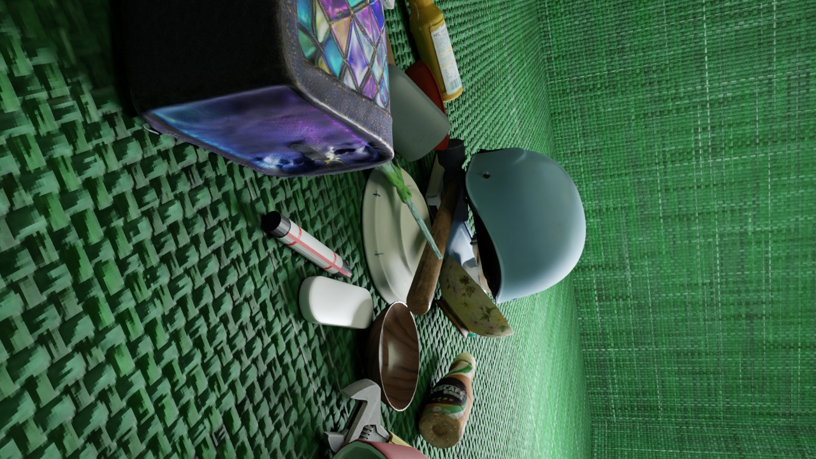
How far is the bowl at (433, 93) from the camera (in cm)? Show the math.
Edge pixels: (415, 62), (446, 148)
True size across the line of sight ≈ 12.0 cm
Size in pixels = √((446 − 415)² + (148 − 62)²) = 91 px
Focal length ≈ 580 px
Depth = focal length × true size / size in pixels = 580 × 12.0 / 91 = 76.5 cm
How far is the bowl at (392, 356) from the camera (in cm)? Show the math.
Edge pixels: (396, 301), (395, 410)
True size across the line of sight ≈ 12.2 cm
Size in pixels = √((396 − 395)² + (410 − 301)²) = 109 px
Depth = focal length × true size / size in pixels = 580 × 12.2 / 109 = 64.9 cm
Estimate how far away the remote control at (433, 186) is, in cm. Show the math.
Edge pixels: (438, 156), (429, 210)
True size across the line of sight ≈ 8.6 cm
Size in pixels = √((438 − 429)² + (210 − 156)²) = 55 px
Depth = focal length × true size / size in pixels = 580 × 8.6 / 55 = 90.7 cm
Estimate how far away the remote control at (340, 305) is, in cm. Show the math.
Edge pixels: (298, 296), (373, 308)
True size across the line of sight ≈ 7.4 cm
Size in pixels = √((373 − 298)² + (308 − 296)²) = 76 px
Depth = focal length × true size / size in pixels = 580 × 7.4 / 76 = 56.5 cm
